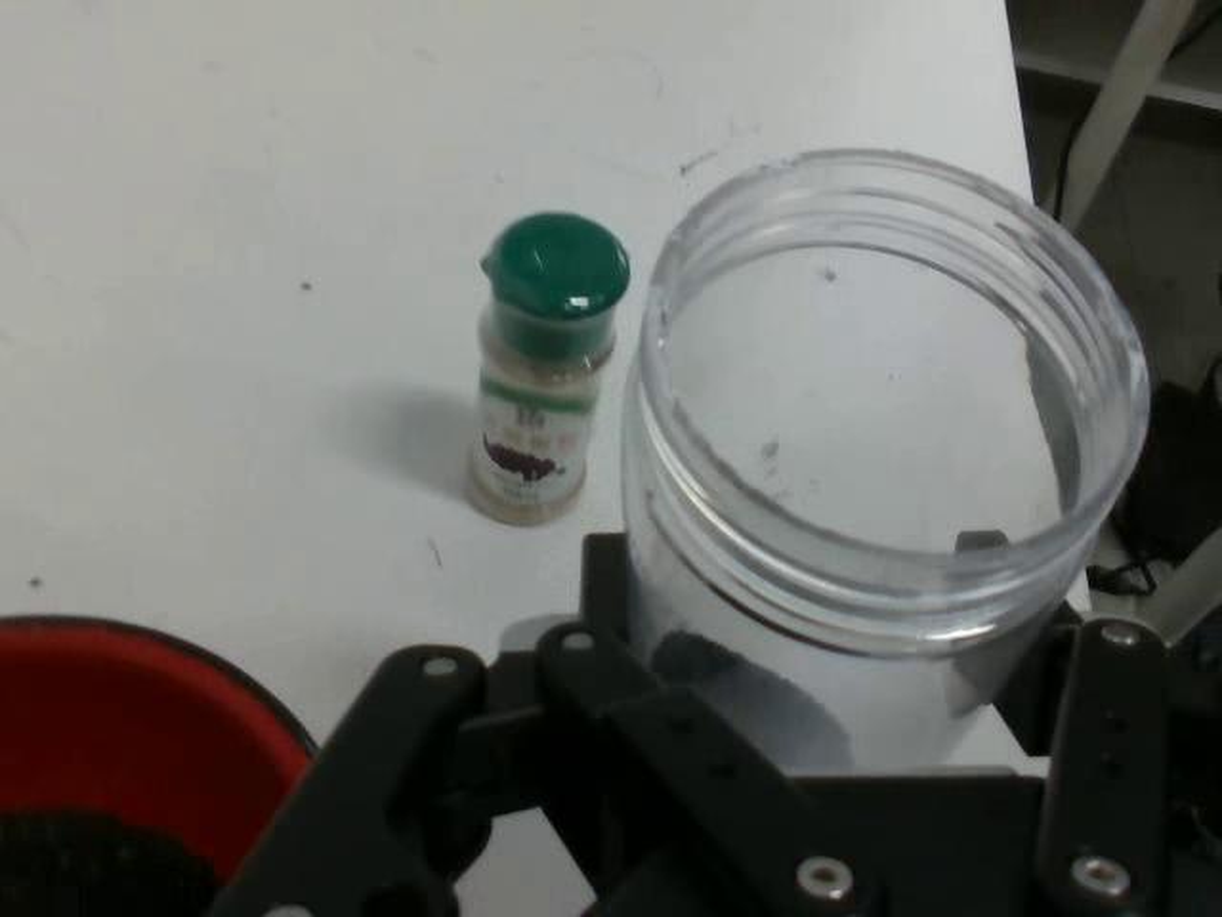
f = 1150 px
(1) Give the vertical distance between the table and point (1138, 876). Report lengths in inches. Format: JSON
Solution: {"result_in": 8.7}
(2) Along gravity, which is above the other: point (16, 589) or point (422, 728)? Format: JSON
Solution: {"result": "point (422, 728)"}
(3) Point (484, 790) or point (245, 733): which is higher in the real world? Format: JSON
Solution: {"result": "point (484, 790)"}
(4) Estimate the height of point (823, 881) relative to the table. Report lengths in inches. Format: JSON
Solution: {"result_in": 8.6}
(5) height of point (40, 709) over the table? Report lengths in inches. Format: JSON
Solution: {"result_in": 1.7}
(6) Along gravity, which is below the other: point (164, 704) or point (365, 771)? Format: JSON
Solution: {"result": "point (164, 704)"}
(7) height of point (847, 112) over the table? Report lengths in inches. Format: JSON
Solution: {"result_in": 0.0}
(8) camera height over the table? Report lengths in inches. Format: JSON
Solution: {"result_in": 12.3}
